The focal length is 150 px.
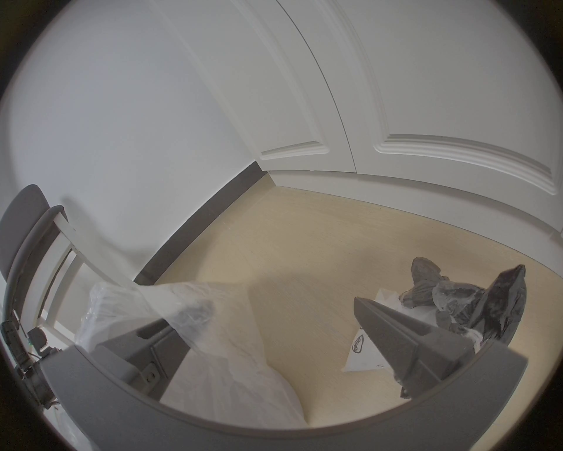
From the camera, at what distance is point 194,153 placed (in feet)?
1.880

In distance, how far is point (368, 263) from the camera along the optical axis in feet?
0.774

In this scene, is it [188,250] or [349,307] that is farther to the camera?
[188,250]

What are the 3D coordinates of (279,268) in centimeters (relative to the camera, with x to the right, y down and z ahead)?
(-0.4, 9.2, 32.4)

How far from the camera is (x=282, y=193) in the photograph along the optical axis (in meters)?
0.558

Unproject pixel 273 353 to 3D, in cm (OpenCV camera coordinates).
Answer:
(-1.4, 20.7, 20.4)

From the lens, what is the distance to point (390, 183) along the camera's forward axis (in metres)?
0.236

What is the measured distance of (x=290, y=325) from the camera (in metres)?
0.228

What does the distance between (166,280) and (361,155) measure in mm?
813

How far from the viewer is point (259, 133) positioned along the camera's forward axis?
1.309ft

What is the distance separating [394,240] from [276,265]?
0.246 meters

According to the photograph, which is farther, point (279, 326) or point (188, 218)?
point (188, 218)

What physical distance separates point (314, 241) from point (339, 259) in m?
0.074

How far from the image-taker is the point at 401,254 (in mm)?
214

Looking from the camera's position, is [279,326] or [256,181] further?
[256,181]

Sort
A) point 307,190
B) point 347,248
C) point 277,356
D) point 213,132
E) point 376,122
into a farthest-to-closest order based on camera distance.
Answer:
point 213,132, point 307,190, point 347,248, point 277,356, point 376,122

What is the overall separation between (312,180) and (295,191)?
105 mm

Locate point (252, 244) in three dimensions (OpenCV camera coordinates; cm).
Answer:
(-8.2, 5.2, 42.9)

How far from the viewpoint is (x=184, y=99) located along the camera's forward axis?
0.461 meters

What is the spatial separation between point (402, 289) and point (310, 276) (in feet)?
0.519

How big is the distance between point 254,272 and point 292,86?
0.394m

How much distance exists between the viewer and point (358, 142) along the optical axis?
0.714ft

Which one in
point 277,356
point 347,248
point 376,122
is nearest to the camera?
point 376,122
